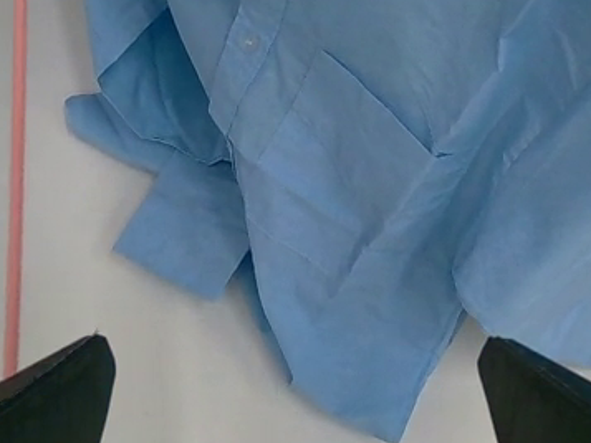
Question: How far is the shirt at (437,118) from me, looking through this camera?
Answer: 34.8 cm

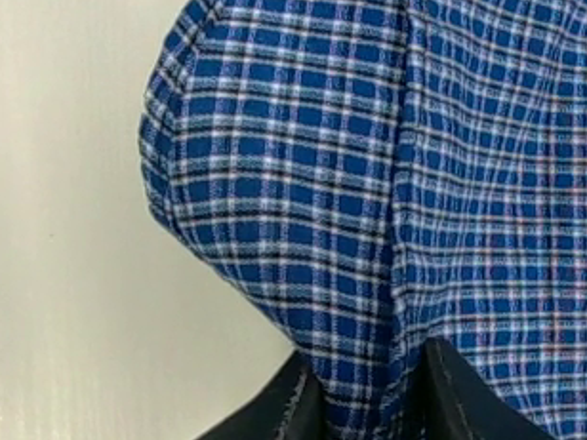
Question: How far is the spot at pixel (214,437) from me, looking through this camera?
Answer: 9.6 cm

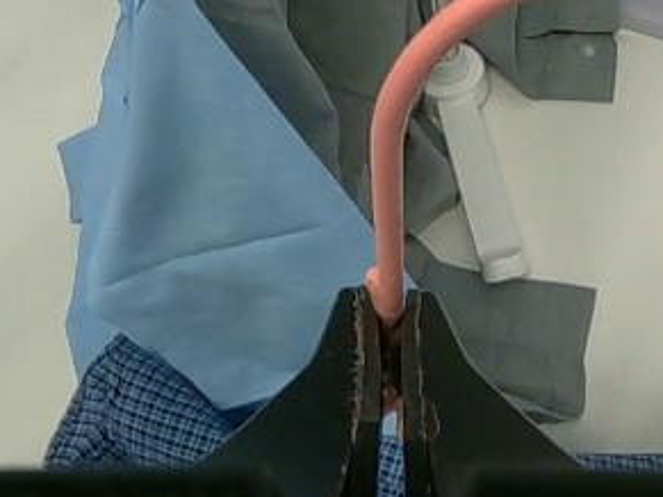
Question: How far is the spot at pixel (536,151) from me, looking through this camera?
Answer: 64.9 cm

